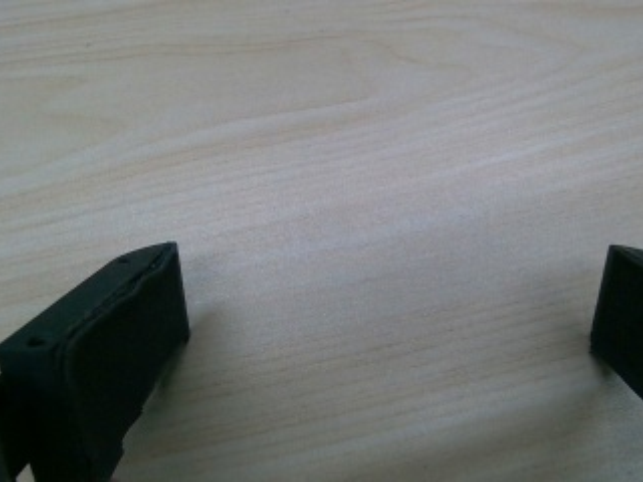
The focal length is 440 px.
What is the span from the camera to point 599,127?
0.121 meters

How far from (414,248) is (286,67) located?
0.239ft

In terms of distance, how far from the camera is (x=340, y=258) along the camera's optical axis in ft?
0.358

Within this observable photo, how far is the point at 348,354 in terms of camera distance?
99 millimetres

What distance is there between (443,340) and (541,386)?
0.023 metres

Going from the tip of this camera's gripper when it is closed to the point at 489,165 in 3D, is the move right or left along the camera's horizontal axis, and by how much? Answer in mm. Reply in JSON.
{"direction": "right", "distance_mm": 30}

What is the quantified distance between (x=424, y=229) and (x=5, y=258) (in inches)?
4.23

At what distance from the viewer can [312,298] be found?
0.345ft

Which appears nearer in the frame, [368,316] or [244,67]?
[368,316]

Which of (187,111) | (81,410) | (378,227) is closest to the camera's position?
(81,410)

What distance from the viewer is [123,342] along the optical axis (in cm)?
7.0

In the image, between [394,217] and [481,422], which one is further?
[394,217]

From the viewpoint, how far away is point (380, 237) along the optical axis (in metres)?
0.111

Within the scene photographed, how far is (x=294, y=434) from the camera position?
0.093 meters

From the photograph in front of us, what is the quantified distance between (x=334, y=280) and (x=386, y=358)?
0.88 inches

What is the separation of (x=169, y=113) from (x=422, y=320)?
0.312 ft

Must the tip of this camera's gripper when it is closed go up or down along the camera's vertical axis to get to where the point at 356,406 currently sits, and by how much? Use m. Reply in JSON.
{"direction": "down", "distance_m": 0.028}

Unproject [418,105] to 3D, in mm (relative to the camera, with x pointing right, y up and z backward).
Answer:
(29, 40, -129)

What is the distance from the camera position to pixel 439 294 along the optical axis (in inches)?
4.07

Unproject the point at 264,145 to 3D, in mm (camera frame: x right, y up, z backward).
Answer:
(-16, 27, -126)

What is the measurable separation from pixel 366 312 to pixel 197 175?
60mm

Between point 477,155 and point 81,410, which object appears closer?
point 81,410

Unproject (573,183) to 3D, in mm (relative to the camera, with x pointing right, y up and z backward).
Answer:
(68, 16, -114)

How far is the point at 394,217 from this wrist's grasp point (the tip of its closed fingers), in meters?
0.014

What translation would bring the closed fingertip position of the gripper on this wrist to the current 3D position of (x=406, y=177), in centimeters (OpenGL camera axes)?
(0.6, 2.5, -0.5)

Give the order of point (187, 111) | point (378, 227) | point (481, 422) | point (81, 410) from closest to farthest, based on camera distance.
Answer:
point (81, 410), point (481, 422), point (378, 227), point (187, 111)

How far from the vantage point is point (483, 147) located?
0.396 feet
